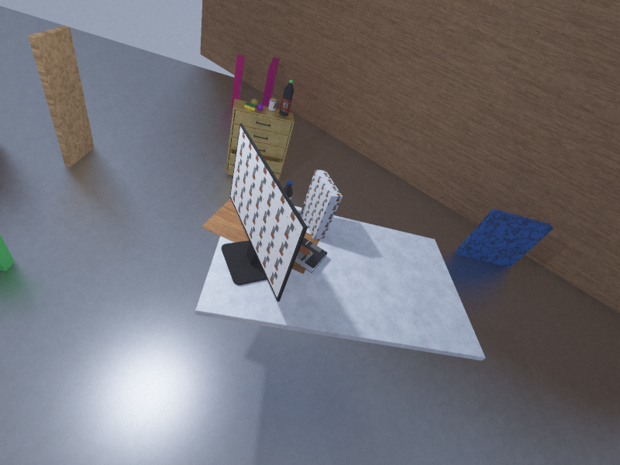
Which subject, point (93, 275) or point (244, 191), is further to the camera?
point (93, 275)

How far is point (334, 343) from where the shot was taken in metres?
2.06

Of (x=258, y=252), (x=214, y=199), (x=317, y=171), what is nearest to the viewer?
(x=258, y=252)

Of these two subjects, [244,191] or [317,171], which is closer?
[244,191]

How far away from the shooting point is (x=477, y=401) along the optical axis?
2.06 metres

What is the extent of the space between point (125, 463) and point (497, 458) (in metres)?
2.03

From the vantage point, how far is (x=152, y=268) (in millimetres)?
2079

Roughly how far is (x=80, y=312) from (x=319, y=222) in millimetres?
1493

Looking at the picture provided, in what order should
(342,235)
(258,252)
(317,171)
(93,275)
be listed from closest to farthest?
(258,252)
(317,171)
(342,235)
(93,275)

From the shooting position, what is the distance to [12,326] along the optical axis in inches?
62.79

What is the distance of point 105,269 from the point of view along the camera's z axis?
6.482 feet

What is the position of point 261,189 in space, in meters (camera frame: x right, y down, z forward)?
(-0.165, -0.146, 1.029)

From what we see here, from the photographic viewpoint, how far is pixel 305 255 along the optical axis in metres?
1.35

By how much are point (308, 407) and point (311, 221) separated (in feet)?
3.52

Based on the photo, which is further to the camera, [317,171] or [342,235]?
[342,235]

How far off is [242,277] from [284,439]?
3.235 feet

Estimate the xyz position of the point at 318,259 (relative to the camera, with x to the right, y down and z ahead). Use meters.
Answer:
(0.037, 0.120, 1.359)

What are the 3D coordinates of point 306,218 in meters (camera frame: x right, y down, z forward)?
(-0.018, -0.070, 1.554)

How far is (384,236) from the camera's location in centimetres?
167.7

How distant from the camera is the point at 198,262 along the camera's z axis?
2225mm

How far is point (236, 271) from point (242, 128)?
55.0 cm

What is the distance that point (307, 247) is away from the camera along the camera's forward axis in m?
1.39

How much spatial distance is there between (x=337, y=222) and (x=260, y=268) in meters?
0.57
